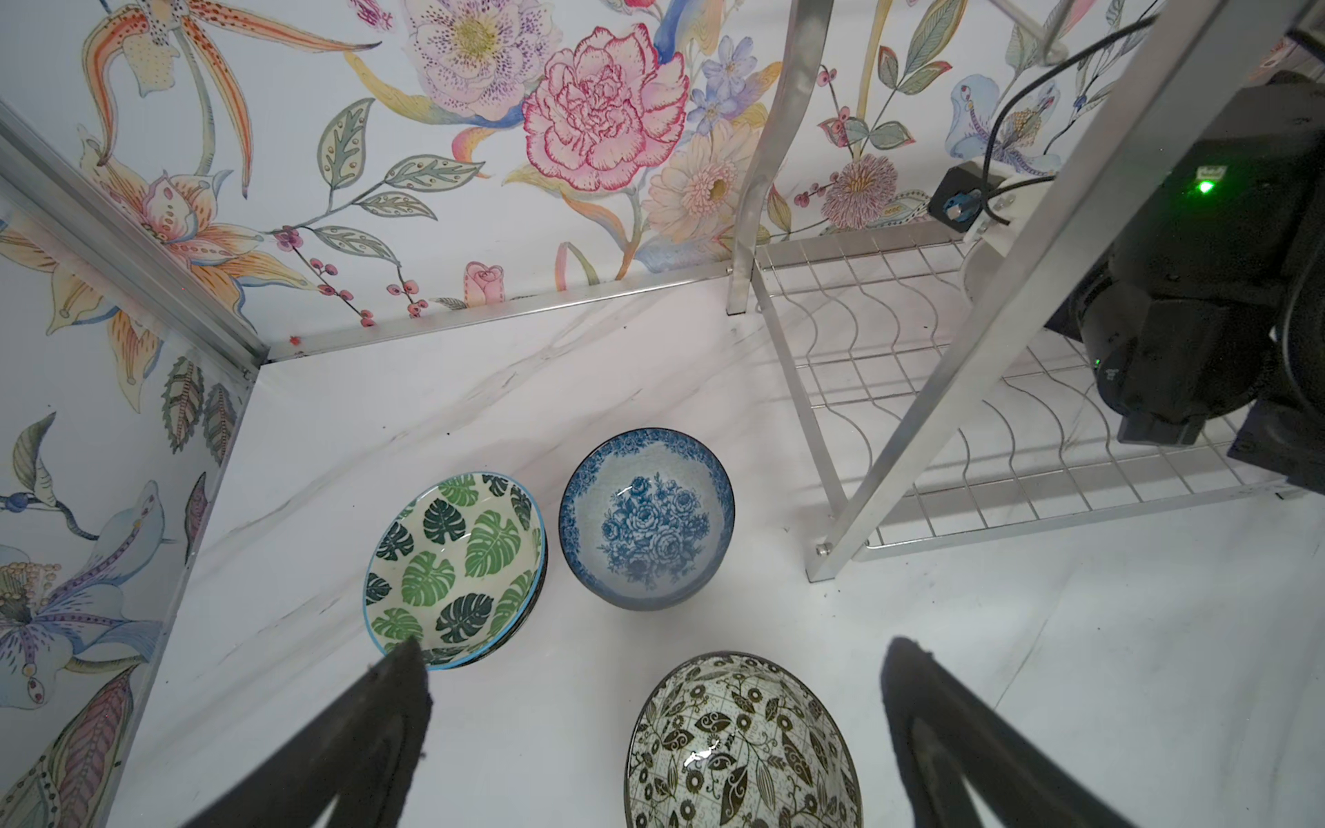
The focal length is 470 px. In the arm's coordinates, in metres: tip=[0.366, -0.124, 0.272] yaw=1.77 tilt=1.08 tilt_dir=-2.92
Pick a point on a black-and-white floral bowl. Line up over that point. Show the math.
Black-and-white floral bowl: at (743, 746)
Where the gripper would land: (674, 721)
Offset right in the picture: about 0.040 m
Offset up in the picture: about -0.012 m
Picture right, in the arm's axes = (cos(yaw), sin(yaw)) = (cos(1.77), sin(1.77)) = (-0.198, 0.980)
Picture up, in the arm's axes = (-sin(yaw), cos(yaw)) = (-0.980, -0.198)
Move = offset right * picture right + offset up * picture up = 0.040 * (-0.198, 0.980) + (-0.012) * (-0.980, -0.198) = (0.004, 0.042) m
Goal = tip + move = (0.366, -0.124) + (0.004, 0.042) = (0.370, -0.082) m
Distance to move = sqrt(0.004^2 + 0.042^2) = 0.042 m
Lined up already (within 0.02 m)? 0.042 >= 0.02, so no
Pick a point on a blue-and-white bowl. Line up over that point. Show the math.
Blue-and-white bowl: at (646, 515)
Where the gripper would land: (674, 721)
Offset right in the picture: about -0.018 m
Offset up in the picture: about 0.123 m
Picture right, in the arm's axes = (cos(yaw), sin(yaw)) = (cos(1.77), sin(1.77)) = (-0.198, 0.980)
Picture up, in the arm's axes = (-sin(yaw), cos(yaw)) = (-0.980, -0.198)
Move = offset right * picture right + offset up * picture up = -0.018 * (-0.198, 0.980) + 0.123 * (-0.980, -0.198) = (-0.117, -0.042) m
Goal = tip + move = (0.366, -0.124) + (-0.117, -0.042) = (0.249, -0.166) m
Distance to move = sqrt((-0.117)^2 + (-0.042)^2) = 0.124 m
Lined up already (within 0.02 m)? 0.124 >= 0.02, so no
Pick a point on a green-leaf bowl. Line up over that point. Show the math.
Green-leaf bowl: at (457, 567)
Where the gripper would land: (674, 721)
Offset right in the picture: about -0.159 m
Offset up in the picture: about 0.091 m
Picture right, in the arm's axes = (cos(yaw), sin(yaw)) = (cos(1.77), sin(1.77)) = (-0.198, 0.980)
Picture up, in the arm's axes = (-sin(yaw), cos(yaw)) = (-0.980, -0.198)
Move = offset right * picture right + offset up * picture up = -0.159 * (-0.198, 0.980) + 0.091 * (-0.980, -0.198) = (-0.058, -0.174) m
Goal = tip + move = (0.366, -0.124) + (-0.058, -0.174) = (0.308, -0.298) m
Distance to move = sqrt((-0.058)^2 + (-0.174)^2) = 0.183 m
Lined up already (within 0.02 m)? 0.183 >= 0.02, so no
